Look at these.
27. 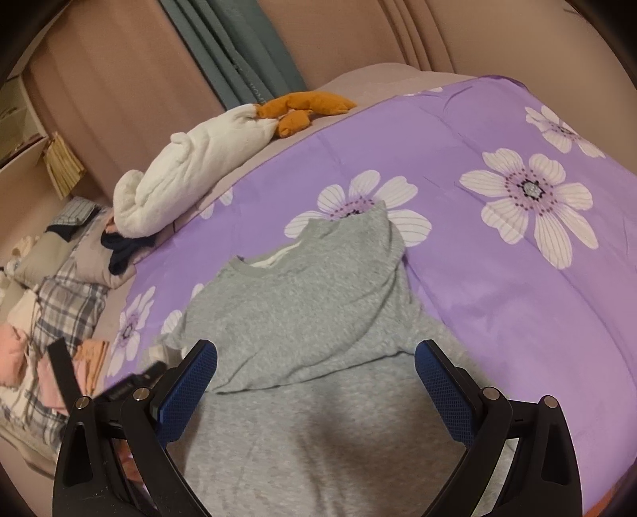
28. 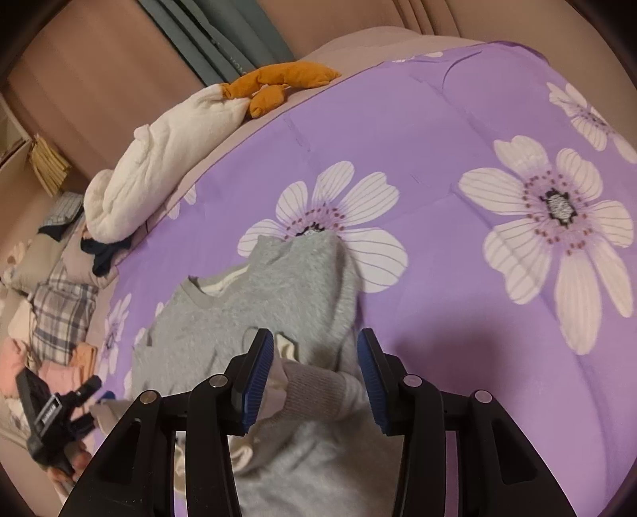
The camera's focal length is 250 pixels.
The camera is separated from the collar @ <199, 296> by thirty-two centimetres.
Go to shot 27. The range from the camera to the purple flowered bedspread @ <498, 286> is twenty centimetres.
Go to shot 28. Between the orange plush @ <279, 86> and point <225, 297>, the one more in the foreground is point <225, 297>.
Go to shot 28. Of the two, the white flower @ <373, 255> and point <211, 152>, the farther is point <211, 152>.
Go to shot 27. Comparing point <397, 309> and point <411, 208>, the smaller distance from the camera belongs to point <397, 309>.
